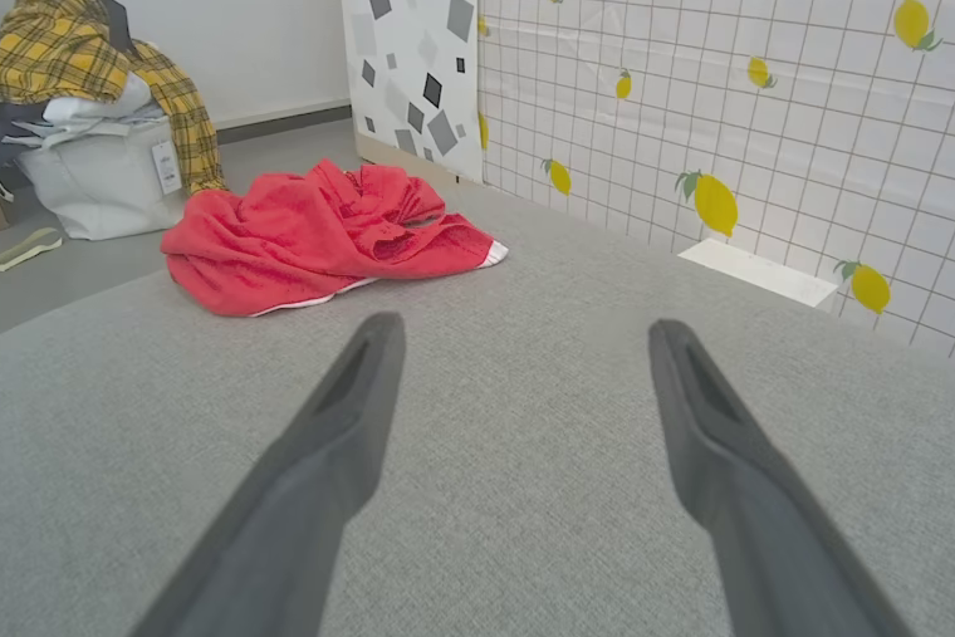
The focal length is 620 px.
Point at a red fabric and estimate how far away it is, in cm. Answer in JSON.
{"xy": [333, 226], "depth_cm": 43.8}
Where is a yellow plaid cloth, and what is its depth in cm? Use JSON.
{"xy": [54, 57], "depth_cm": 118.7}
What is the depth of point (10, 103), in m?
1.208
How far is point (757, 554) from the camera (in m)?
0.070
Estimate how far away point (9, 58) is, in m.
1.209
